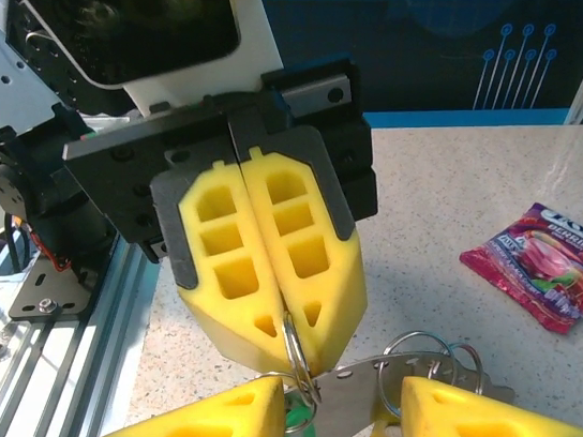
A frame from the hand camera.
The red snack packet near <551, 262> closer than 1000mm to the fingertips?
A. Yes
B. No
A

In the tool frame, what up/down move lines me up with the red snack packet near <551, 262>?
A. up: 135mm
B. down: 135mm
B

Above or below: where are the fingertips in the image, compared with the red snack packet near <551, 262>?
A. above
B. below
B

